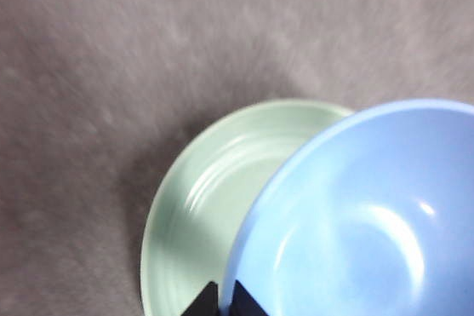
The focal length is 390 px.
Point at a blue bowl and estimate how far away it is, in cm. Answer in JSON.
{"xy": [361, 249], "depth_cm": 16.4}
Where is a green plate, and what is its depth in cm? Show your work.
Pixel: (210, 186)
Edges: (142, 300), (290, 100)
Apparent span = sqrt((290 - 142)**2 + (300 - 100)**2) = 249 px
True span ~ 14.8 cm
Distance = focal length * true span / apparent span = 390 * 14.8 / 249 = 23.2 cm
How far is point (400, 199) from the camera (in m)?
0.16
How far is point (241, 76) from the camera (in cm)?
26.4
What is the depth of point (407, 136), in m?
0.14
